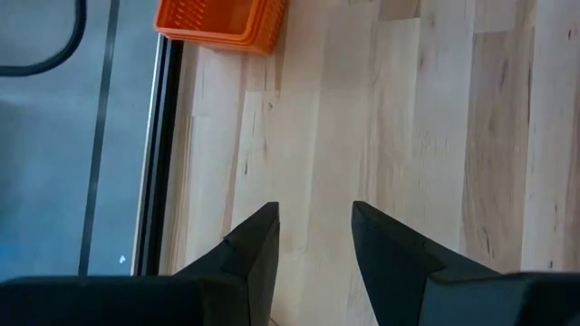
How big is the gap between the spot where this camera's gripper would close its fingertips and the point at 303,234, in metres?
0.194

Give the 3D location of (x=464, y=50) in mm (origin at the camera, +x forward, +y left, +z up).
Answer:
(257, -152, 102)

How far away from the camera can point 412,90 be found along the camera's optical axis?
270 mm

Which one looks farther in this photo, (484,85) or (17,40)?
(17,40)

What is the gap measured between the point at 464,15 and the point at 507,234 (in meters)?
0.192

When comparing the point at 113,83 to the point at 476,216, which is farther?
the point at 113,83

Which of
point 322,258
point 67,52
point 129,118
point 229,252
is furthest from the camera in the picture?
point 67,52

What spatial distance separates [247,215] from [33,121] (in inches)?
93.95

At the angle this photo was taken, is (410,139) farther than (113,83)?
No

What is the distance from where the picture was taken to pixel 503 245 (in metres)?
0.237

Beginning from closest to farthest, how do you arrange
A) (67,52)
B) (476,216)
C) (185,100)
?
(476,216)
(185,100)
(67,52)

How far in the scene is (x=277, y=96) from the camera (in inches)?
12.55

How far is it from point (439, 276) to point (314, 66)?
27.9 centimetres

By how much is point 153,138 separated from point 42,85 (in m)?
2.254

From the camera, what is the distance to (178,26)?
337 millimetres

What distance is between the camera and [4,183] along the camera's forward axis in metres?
2.045

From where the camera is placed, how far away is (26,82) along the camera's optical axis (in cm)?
200.5

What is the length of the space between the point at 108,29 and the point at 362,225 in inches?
83.73

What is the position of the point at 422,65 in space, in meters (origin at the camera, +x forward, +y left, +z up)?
(0.268, -0.120, 0.092)

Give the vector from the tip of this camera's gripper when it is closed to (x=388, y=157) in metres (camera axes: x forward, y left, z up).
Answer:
(0.164, -0.080, 0.027)

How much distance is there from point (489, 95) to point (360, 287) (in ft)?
0.672

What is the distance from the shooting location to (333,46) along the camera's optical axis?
301 millimetres

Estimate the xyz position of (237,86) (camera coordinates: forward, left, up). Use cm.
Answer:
(33.8, 6.2, 9.1)

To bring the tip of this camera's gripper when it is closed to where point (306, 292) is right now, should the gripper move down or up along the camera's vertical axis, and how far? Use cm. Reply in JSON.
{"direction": "down", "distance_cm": 10.7}

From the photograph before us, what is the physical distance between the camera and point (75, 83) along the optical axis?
1.834 metres

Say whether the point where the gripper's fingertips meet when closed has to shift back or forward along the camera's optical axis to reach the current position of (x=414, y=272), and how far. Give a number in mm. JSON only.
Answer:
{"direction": "back", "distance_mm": 47}

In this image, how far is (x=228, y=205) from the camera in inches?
13.04
